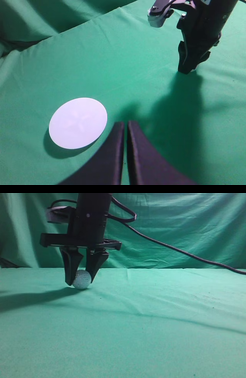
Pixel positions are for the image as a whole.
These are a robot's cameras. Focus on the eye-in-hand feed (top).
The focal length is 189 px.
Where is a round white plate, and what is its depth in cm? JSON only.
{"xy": [77, 122], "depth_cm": 38.3}
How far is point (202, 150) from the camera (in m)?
0.298
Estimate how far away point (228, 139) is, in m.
0.298
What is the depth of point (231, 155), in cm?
28.3
